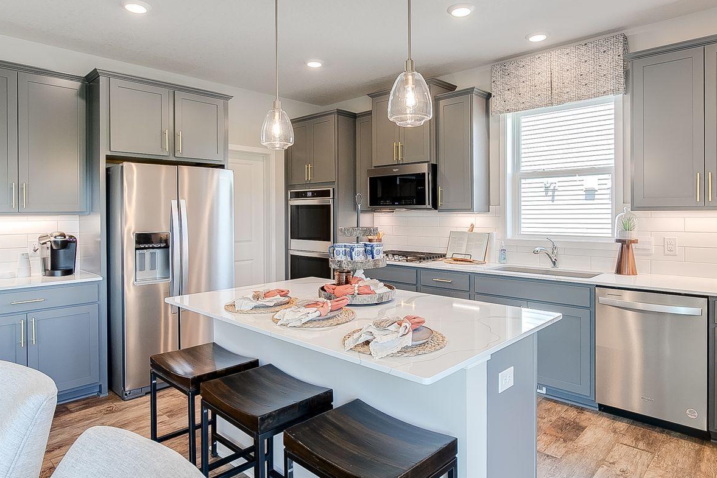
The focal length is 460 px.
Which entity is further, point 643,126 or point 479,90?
point 479,90

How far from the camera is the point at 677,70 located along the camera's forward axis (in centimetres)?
281

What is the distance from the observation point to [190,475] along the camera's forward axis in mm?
740

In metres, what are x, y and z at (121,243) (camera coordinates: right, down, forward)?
(-1.75, 0.02, 3.50)

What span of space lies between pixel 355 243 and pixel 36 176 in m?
2.65

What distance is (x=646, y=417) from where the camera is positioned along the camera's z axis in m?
2.89

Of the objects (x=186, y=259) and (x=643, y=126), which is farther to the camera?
(x=186, y=259)

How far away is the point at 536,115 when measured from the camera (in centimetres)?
383

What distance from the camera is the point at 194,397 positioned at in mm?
2123

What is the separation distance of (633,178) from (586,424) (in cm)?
166

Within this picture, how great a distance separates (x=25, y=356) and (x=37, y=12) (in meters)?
2.29

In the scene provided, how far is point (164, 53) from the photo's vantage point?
3778mm

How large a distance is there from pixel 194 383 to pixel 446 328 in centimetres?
114

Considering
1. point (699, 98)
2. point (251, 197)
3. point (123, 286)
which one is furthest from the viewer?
point (251, 197)

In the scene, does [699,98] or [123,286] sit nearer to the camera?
[699,98]

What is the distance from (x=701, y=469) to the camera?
2387 mm

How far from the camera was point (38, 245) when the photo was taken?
3.69 m

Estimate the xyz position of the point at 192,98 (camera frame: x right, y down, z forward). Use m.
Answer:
(-1.42, -1.21, 3.95)

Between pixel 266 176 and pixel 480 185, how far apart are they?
8.14ft

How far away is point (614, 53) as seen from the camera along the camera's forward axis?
3.17 meters

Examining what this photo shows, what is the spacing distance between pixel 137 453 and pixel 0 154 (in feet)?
11.1

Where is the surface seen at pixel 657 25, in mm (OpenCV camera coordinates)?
(2112, -1505, 3076)

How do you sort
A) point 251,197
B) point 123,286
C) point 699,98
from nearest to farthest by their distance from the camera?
point 699,98 → point 123,286 → point 251,197
